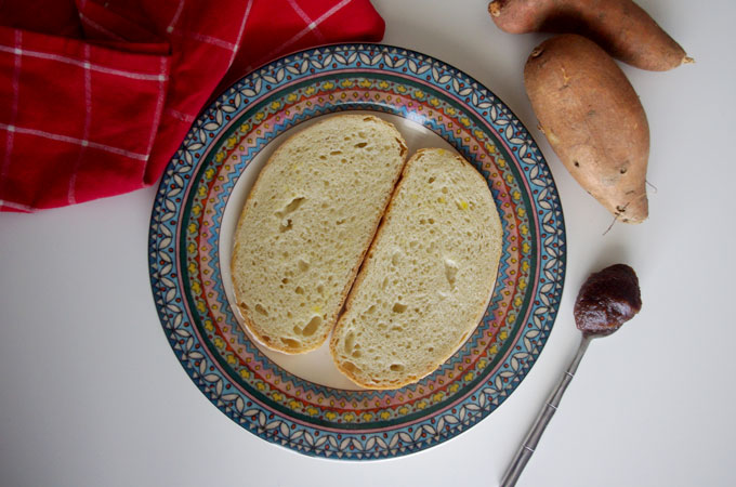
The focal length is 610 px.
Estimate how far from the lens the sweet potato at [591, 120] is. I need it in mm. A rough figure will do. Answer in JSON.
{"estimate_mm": 370}

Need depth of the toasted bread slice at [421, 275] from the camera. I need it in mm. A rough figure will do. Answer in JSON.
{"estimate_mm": 406}

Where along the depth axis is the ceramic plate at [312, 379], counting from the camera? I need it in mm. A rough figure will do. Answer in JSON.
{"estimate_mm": 412}

